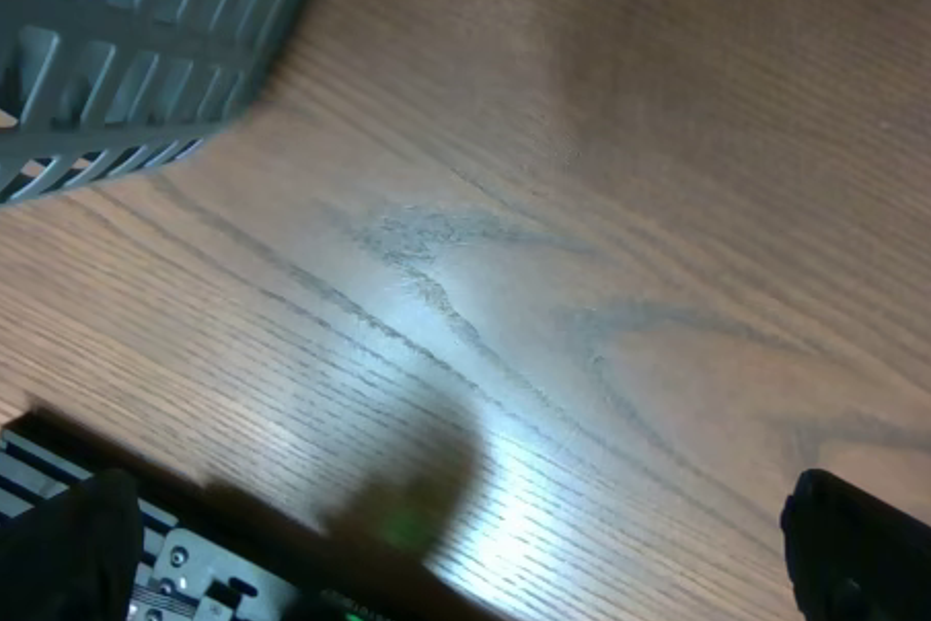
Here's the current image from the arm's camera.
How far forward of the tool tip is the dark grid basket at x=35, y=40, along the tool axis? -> Around 9.0 cm
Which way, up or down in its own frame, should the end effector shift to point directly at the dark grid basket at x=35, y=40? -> Up
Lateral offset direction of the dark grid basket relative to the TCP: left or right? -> Left
